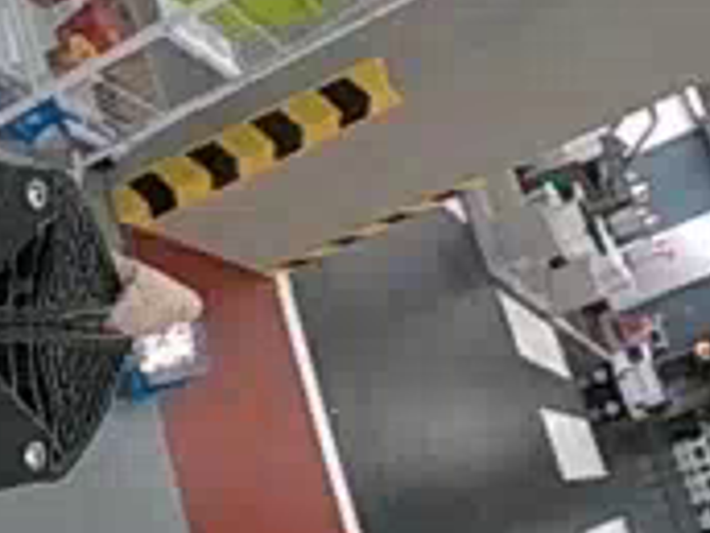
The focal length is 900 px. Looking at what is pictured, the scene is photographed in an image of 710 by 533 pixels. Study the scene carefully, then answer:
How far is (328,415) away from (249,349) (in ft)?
1.719

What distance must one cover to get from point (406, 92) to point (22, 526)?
4.258ft

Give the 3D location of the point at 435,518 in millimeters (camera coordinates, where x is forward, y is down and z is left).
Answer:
(3663, 1049, -338)

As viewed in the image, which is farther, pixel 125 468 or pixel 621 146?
pixel 621 146

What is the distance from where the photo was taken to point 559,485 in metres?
5.938

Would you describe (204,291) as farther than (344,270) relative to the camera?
No

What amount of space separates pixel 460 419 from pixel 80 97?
321.6 centimetres

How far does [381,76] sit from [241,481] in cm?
111.9

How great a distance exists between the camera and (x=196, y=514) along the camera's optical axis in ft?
7.122

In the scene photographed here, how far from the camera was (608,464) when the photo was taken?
26.417 feet

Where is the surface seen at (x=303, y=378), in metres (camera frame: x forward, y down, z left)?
(3.015, 0.376, 0.167)

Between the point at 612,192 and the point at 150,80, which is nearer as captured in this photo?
the point at 150,80

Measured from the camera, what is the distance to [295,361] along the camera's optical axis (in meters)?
2.999

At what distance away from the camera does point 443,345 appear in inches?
189.65

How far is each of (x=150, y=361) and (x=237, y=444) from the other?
0.496 m

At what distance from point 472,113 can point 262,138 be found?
0.563m

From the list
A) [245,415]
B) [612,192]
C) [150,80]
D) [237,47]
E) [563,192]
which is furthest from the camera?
[612,192]

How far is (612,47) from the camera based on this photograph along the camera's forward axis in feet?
7.443

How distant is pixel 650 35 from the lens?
2.259 m

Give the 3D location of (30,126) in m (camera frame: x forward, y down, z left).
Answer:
(1.687, -0.252, 0.582)

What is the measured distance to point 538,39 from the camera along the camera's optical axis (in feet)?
7.091

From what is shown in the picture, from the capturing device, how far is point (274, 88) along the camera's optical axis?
2200 mm

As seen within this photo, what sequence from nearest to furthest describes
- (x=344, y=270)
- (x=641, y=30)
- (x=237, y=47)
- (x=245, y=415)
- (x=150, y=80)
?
1. (x=237, y=47)
2. (x=150, y=80)
3. (x=641, y=30)
4. (x=245, y=415)
5. (x=344, y=270)
